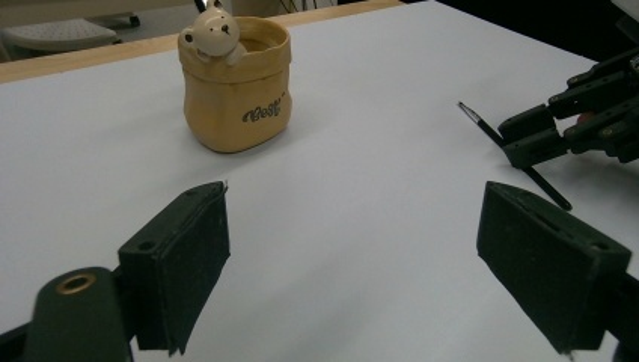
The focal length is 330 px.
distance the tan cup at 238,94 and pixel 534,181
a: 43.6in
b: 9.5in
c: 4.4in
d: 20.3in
b

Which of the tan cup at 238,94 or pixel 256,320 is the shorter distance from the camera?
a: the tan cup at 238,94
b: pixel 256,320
b

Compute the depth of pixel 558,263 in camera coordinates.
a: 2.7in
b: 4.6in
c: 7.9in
a

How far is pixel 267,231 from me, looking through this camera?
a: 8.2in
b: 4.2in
a

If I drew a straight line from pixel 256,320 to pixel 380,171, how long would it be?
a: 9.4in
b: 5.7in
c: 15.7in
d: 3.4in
b

